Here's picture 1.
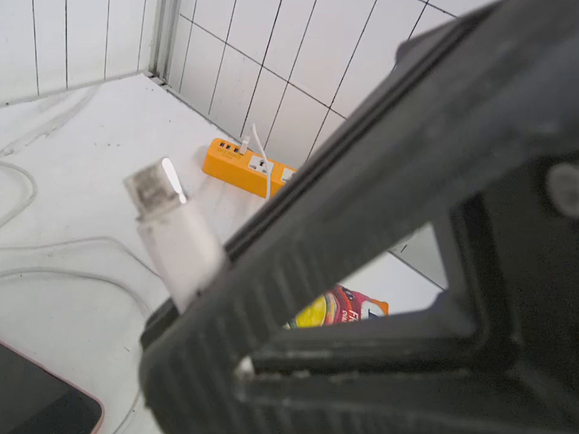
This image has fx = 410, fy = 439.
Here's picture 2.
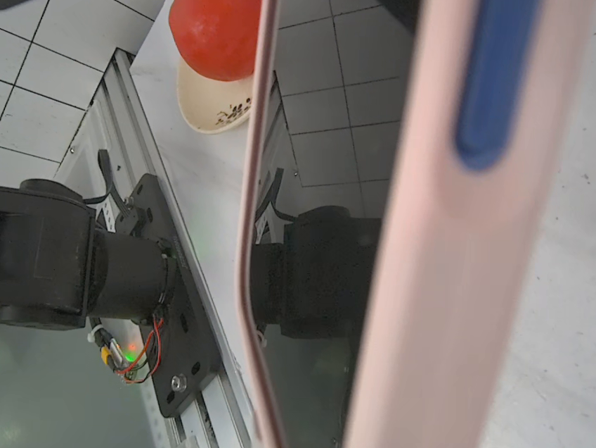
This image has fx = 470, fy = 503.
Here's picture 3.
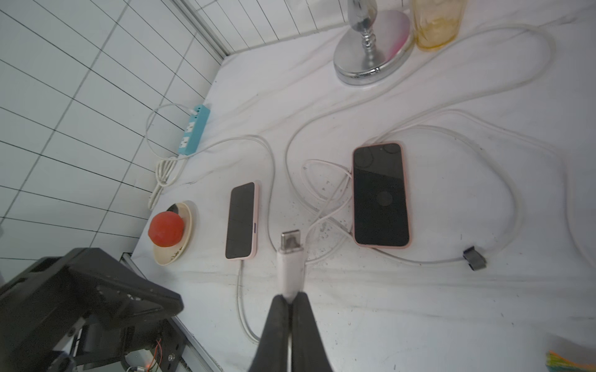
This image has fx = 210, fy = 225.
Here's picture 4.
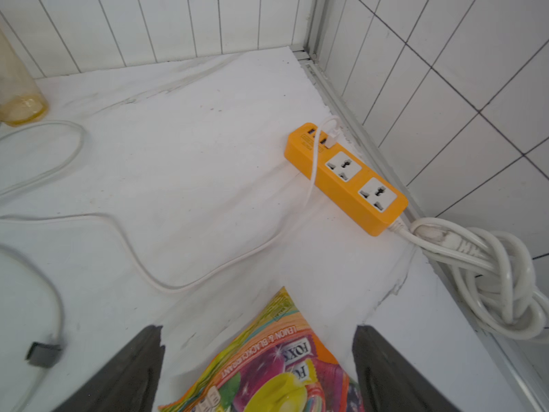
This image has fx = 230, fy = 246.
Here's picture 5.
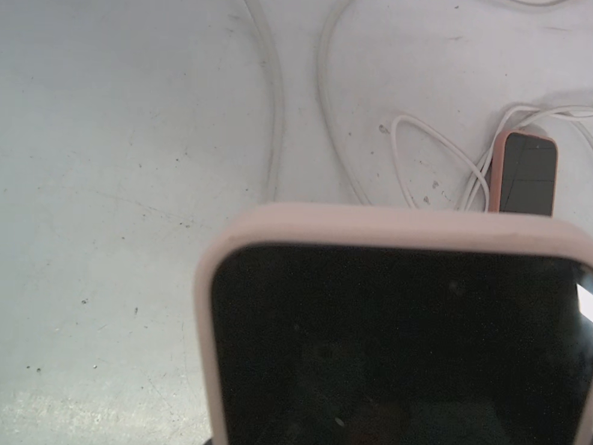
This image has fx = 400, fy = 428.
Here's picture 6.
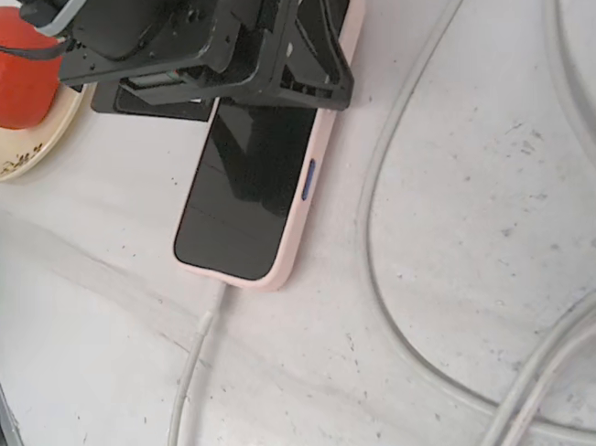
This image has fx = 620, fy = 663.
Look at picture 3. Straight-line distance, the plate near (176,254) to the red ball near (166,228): 6.4 centimeters.
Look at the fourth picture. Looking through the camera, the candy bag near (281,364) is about 17.9 centimeters away.
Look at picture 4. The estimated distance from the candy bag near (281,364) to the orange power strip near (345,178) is 19.2 centimeters.
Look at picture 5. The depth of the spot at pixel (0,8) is 21.7 centimeters.
